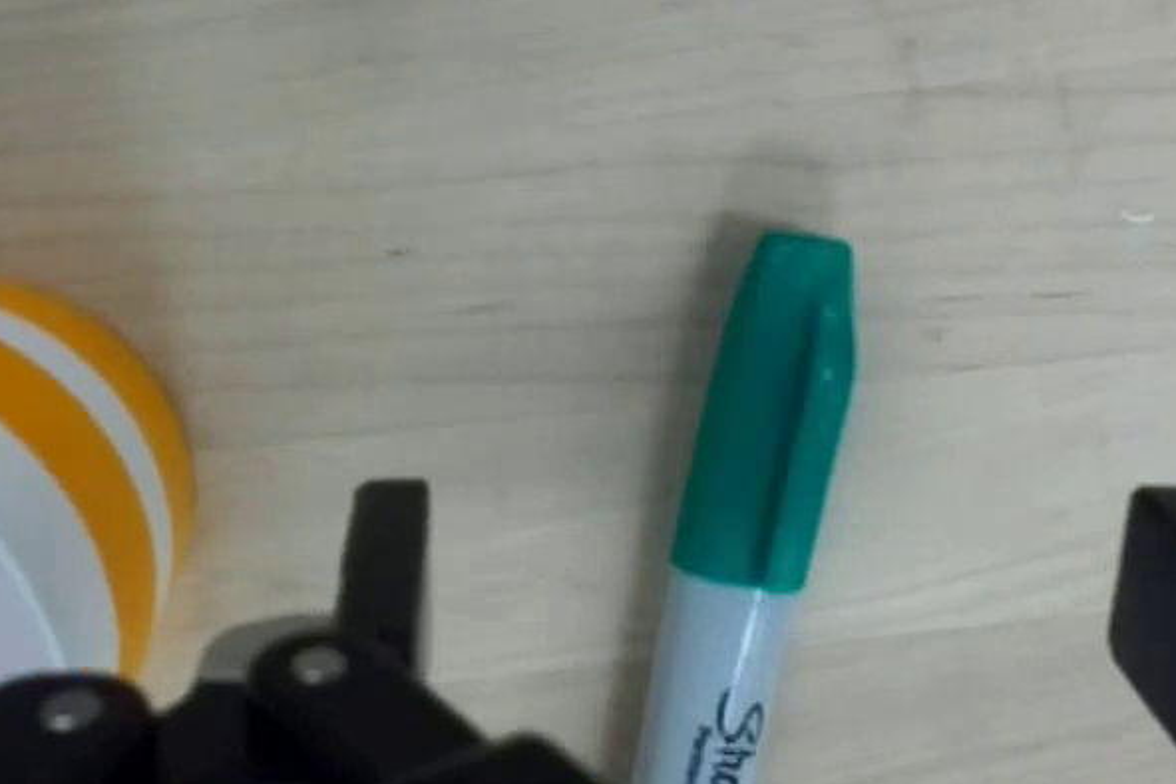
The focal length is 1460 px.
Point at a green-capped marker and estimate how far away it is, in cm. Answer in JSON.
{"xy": [771, 422], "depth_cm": 21.5}
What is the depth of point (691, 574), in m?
0.222
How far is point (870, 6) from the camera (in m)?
0.211
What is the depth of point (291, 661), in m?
0.117
